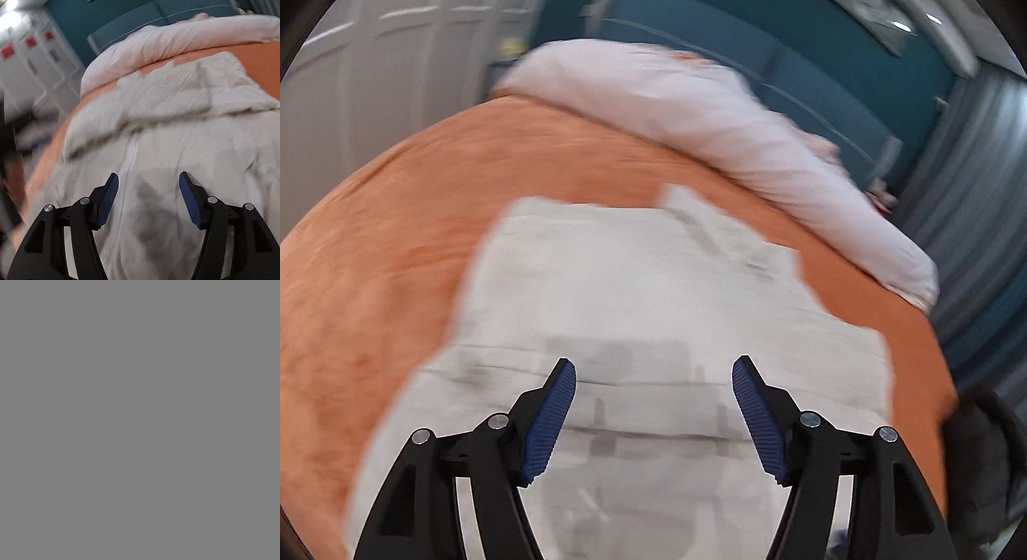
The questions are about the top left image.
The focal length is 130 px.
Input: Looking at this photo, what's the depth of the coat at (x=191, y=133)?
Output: 0.148 meters
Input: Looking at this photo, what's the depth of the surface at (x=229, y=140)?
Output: 0.115 meters
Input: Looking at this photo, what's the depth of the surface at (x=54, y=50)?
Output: 1.217 meters
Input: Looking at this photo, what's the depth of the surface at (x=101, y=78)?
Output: 0.828 meters
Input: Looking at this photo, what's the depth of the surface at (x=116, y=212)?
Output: 0.127 meters
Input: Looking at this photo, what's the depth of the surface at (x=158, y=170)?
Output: 0.137 meters
